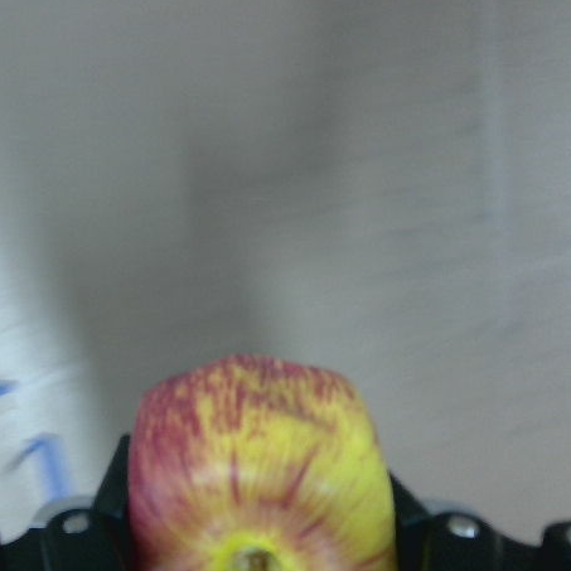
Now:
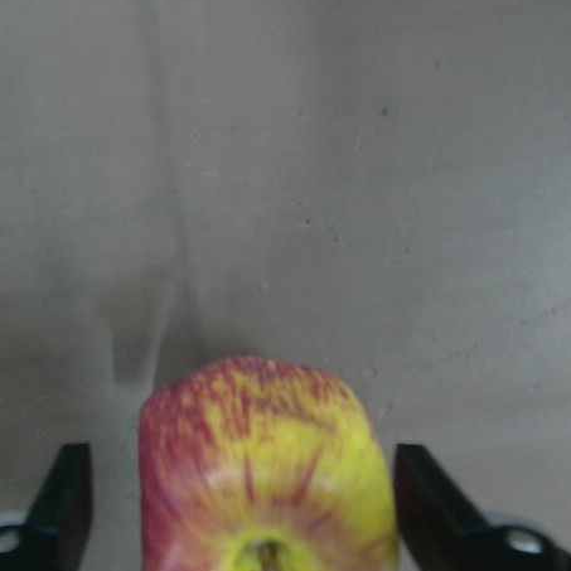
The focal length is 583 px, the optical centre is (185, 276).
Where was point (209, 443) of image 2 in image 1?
moved
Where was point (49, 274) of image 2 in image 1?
[329, 151]
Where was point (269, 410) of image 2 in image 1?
moved
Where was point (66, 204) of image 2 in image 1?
[341, 106]
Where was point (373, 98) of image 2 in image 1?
[526, 32]
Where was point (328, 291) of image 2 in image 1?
[496, 156]
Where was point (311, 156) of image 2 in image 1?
[488, 70]
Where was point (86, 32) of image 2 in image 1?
out of view
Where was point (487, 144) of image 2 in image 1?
out of view
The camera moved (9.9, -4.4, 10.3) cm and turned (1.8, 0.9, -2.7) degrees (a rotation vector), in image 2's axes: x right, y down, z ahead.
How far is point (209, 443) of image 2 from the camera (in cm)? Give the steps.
Same point in image 1: it moved, so can't triangulate
Depth ≈ 11.5 cm
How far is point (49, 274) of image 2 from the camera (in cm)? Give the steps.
Same point in image 1: (329, 151)
Lens distortion: small
Without the rotation = (329, 151) rotated by (-1.8, -0.9, 2.7) degrees = (324, 177)
Shift in x = 324 - 49 = 275 px
Pixels from centre = 324 - 185 = 139 px
Depth = (focal length * move right - pixels from centre * move ahead) / shift = (583 * 9.9 - 139 * 10.3) / 275 = (5771.7 - 1431.7) / 275 = 4340 / 275 = 15.8 cm
